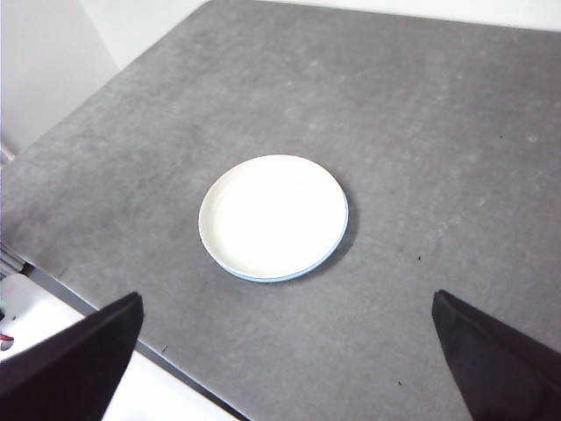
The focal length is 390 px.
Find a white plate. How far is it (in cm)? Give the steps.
Pixel: (273, 215)
Edges: (208, 250), (339, 185)
Span in the image = √((339 − 208)² + (250 − 185)²) = 146 px
Actual span ≈ 20.1 cm
Depth = focal length × actual span / span in the image = 390 × 20.1 / 146 = 53.7 cm
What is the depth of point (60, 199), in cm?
67.6
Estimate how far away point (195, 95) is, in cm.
78.4
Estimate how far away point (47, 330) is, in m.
0.522
